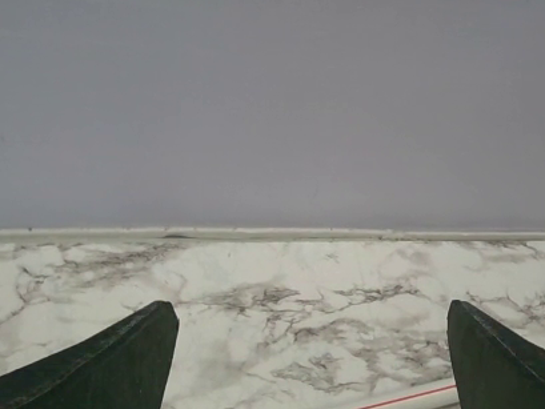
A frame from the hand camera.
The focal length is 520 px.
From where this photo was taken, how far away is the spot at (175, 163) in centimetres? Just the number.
54.6
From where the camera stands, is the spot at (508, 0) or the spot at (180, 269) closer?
spot at (508, 0)
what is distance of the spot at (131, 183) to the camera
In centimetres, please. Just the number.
56.5
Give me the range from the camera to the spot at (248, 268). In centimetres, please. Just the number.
59.3
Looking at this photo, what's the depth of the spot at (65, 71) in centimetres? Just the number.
45.8
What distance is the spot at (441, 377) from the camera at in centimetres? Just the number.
52.4
